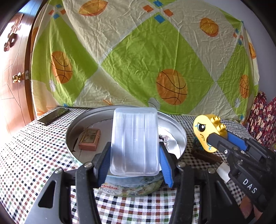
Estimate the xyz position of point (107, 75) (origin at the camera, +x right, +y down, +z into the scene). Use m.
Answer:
(-0.115, -0.181, 0.411)

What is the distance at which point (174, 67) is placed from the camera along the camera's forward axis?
1.239 feet

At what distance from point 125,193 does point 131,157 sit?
0.253ft

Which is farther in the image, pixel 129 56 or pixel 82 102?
pixel 82 102

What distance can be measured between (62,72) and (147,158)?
500mm

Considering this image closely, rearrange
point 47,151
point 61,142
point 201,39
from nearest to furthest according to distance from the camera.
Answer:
point 47,151, point 61,142, point 201,39

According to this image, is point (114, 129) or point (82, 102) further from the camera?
point (82, 102)

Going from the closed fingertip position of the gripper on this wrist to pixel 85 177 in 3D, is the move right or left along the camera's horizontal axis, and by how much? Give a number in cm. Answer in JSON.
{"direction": "left", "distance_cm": 3.4}

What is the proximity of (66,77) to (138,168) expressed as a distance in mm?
486

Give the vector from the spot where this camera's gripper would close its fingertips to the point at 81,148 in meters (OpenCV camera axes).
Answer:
(-0.124, 0.037, 0.083)

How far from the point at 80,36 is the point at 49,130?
40.5cm

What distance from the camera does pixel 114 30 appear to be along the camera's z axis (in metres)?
0.308

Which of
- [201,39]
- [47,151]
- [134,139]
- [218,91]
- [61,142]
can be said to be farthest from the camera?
[218,91]

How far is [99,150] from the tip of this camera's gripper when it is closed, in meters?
0.135

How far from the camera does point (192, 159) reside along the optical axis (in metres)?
0.224

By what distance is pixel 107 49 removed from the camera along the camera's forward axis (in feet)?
1.137

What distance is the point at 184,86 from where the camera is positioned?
0.416 metres

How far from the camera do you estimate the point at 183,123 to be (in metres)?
0.418

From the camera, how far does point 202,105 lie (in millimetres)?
462

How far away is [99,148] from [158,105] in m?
0.338

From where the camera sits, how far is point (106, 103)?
468mm

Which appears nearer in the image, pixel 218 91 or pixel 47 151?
pixel 47 151

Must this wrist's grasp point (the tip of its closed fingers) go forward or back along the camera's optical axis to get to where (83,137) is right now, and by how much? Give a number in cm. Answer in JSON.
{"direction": "forward", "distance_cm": 10.3}

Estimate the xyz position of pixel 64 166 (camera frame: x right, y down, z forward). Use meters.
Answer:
(-0.148, 0.102, 0.167)

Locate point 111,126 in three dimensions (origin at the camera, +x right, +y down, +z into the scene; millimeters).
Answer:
(-73, 26, 323)

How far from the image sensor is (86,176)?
0.060m

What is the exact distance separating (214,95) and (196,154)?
0.388 metres
